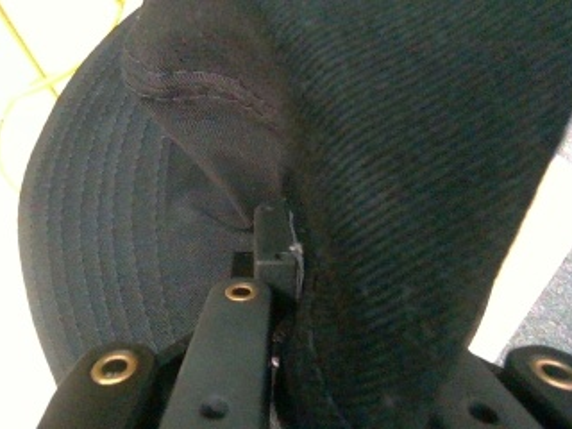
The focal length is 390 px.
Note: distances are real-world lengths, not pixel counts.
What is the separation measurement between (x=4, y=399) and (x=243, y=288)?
0.337 meters

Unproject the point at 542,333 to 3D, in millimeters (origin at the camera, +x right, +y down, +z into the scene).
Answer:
(695, 324, 1114)

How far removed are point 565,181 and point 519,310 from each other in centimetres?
16.2

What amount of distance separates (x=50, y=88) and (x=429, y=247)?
0.430 metres

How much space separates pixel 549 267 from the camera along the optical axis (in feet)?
1.379

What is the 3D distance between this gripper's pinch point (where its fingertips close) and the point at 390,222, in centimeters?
6.0

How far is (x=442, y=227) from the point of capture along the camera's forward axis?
53mm

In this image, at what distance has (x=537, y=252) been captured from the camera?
16.60 inches

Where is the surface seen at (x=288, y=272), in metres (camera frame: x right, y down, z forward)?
(0.000, 0.013, 0.085)

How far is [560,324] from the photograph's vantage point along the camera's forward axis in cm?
113.1

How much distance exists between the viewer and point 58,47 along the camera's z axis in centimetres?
38.8

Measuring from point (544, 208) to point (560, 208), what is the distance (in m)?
0.019

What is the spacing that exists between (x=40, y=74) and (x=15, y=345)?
263 millimetres

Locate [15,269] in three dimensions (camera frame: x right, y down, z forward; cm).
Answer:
(-24.0, 4.8, 32.3)

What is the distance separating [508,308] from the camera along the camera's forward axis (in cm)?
40.0

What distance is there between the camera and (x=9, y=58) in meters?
0.373

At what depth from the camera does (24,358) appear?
12.03 inches

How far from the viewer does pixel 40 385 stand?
30.3 cm

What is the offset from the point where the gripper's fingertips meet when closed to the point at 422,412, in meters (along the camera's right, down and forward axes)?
(0.021, 0.022, -0.055)

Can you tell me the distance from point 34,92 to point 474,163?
0.437 metres
